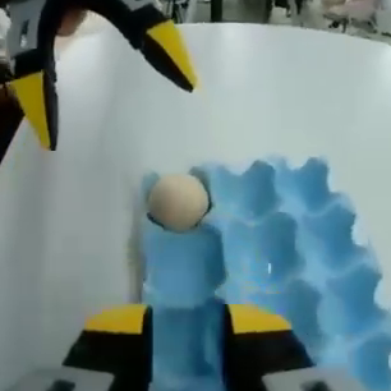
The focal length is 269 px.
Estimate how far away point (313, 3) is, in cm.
159.7
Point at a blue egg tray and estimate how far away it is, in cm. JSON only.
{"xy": [286, 248], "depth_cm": 15.5}
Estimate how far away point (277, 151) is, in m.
0.25
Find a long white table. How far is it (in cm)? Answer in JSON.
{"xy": [389, 120], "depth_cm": 28.2}
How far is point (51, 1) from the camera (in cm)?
14.4
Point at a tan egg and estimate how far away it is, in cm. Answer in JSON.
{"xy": [176, 201], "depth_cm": 15.6}
